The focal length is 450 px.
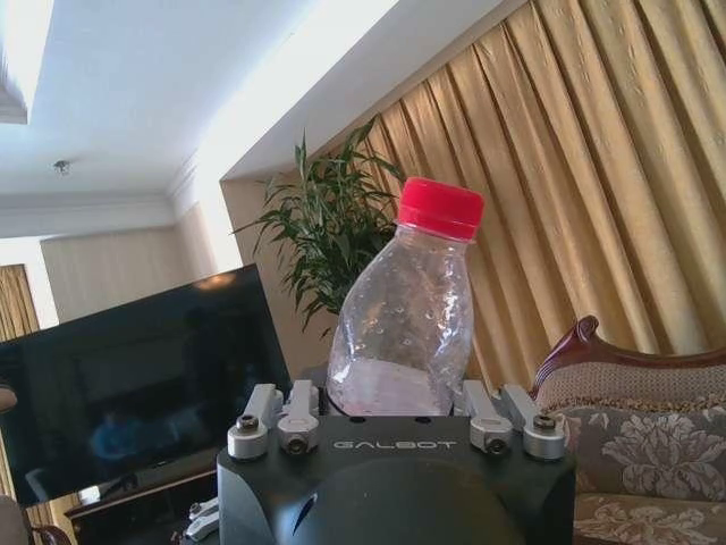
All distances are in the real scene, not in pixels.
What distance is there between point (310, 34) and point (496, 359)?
77.18 inches

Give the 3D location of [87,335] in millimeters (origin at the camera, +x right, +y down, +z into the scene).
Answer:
(-1531, 341, 2495)

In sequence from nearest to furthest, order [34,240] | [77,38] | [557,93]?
[77,38] → [557,93] → [34,240]

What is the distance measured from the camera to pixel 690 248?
1824 mm

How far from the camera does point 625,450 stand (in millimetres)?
1322

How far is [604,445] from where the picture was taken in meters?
1.36

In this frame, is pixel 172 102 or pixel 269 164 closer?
pixel 172 102

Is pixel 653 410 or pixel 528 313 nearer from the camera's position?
pixel 653 410

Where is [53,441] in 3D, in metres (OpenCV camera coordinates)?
(-1.679, 0.915, 2.424)

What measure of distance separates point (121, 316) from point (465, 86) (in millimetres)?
2310

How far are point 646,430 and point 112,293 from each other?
328.9 centimetres

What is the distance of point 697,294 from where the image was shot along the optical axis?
1.83 m

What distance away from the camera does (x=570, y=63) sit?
80.03 inches

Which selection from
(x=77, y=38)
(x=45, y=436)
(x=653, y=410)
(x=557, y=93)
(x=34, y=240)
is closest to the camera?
(x=653, y=410)

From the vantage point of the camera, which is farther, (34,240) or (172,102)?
(34,240)

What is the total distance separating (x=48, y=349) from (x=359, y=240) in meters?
1.88

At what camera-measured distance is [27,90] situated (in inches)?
78.28

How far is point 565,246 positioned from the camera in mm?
2178

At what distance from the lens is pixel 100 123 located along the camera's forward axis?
2.36 metres

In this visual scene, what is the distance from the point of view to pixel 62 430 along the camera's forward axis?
7.978 feet

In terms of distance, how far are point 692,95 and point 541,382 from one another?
1275 mm

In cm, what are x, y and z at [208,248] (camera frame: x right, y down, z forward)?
(-106.4, -19.4, 314.4)

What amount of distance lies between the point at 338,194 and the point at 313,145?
0.66 m
